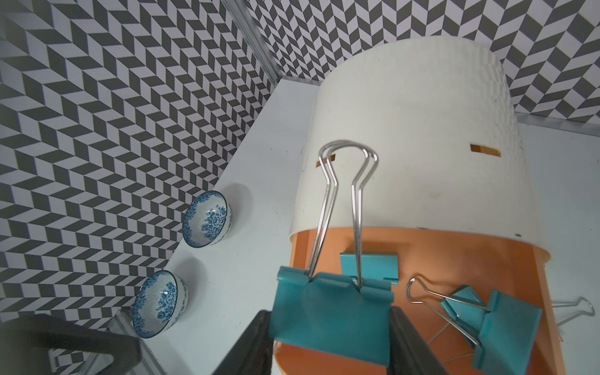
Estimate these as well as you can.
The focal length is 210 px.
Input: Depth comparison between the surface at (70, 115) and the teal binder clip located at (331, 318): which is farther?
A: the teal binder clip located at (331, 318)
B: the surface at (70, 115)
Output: B
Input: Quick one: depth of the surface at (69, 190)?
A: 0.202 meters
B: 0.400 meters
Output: B
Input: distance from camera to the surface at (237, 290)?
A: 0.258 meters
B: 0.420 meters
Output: B
